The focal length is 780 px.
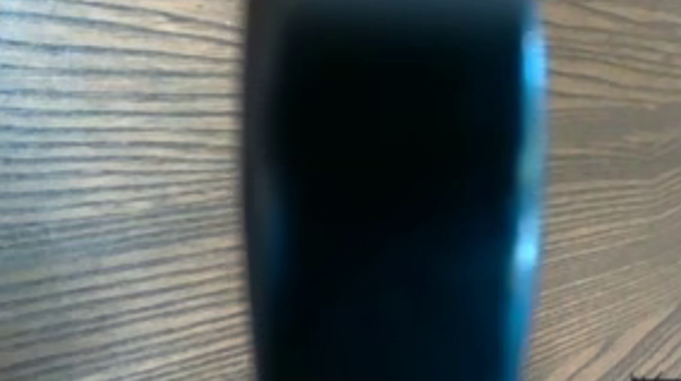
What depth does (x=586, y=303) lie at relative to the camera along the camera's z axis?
360 millimetres

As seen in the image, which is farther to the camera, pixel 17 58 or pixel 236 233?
pixel 236 233

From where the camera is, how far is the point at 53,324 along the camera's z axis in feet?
0.634

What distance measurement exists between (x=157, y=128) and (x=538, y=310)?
7.56 inches

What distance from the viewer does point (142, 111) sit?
0.686 ft

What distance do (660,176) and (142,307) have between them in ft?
1.011

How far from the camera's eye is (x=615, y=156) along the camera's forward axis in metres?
0.383

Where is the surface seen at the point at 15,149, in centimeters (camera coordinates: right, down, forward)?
(-7.6, -1.0, 18.7)

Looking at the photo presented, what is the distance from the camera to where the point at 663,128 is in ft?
1.378

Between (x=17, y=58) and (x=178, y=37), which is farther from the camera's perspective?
(x=178, y=37)

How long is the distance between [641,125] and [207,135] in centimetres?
26.7

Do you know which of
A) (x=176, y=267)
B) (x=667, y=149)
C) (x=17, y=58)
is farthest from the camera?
(x=667, y=149)

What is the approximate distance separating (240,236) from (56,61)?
0.234 ft

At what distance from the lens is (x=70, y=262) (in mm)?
196

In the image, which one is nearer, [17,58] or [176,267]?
[17,58]

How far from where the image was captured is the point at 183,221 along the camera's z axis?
21.7cm

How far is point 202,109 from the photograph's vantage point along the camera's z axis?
22.2 cm

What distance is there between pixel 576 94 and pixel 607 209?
60 mm

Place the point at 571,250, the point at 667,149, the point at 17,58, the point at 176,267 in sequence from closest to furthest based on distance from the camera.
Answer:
the point at 17,58 → the point at 176,267 → the point at 571,250 → the point at 667,149

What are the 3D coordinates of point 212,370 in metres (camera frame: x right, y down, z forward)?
(-0.035, 0.050, 0.223)

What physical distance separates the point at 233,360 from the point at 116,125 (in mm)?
75

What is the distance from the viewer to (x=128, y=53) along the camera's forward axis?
207 mm

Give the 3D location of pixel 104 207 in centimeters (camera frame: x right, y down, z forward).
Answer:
(-6.0, 0.4, 20.2)
